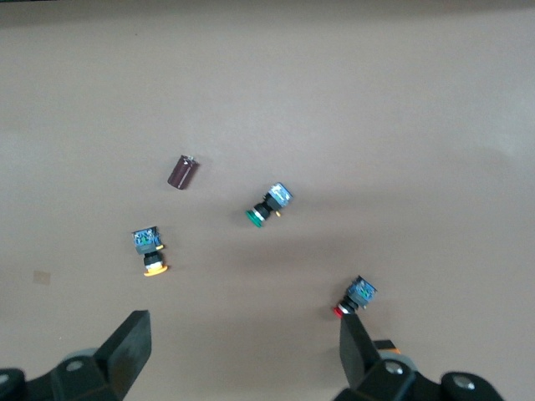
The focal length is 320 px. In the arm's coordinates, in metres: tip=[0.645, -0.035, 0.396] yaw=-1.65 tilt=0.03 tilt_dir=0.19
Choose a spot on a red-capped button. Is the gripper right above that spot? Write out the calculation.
Red-capped button: at (357, 296)
Where the gripper would land: (262, 218)
Gap right in the picture ≈ 0.158 m
Gap up in the picture ≈ -0.135 m
Picture right, in the arm's axes = (cos(yaw), sin(yaw)) = (cos(-1.65), sin(-1.65)) = (-0.079, -0.997)
Picture up, in the arm's axes = (-sin(yaw), cos(yaw)) = (0.997, -0.079)
Move = gap right × picture right + gap up × picture up = 0.158 × (-0.079, -0.997) + (-0.135) × (0.997, -0.079) = (-0.147, -0.147) m
Goal = tip + move = (0.645, -0.035) + (-0.147, -0.147) = (0.498, -0.182) m
Length of the move = √((-0.147)² + (-0.147)²) = 0.208 m
Lined up (within 0.02 m)? 0.208 ≥ 0.02, so no
